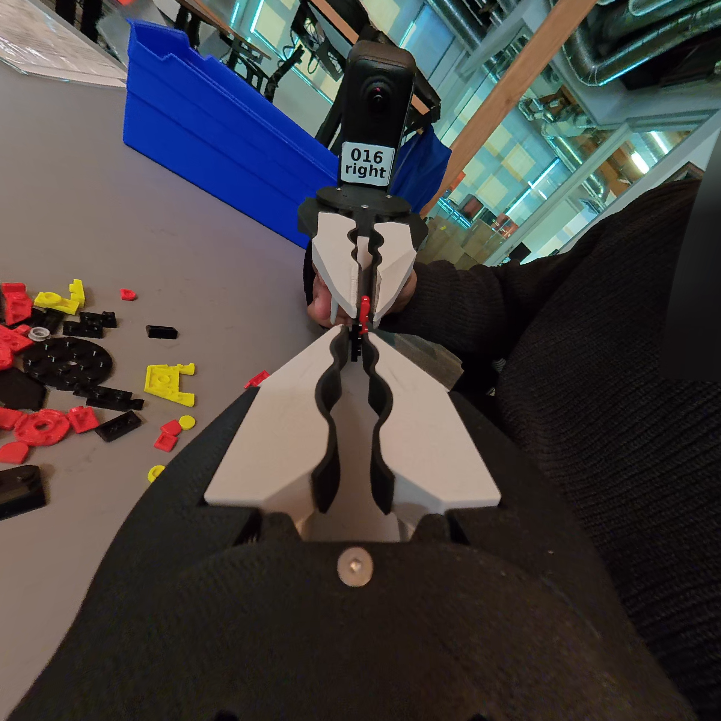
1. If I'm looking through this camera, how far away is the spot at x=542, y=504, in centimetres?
6.4 centimetres
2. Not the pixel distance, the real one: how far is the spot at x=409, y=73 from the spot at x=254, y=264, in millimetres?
215 millimetres
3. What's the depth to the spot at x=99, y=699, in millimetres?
38 millimetres
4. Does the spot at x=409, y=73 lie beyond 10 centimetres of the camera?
Yes
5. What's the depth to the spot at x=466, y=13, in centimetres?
424.7 centimetres
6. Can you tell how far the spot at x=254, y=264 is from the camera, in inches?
12.8 inches
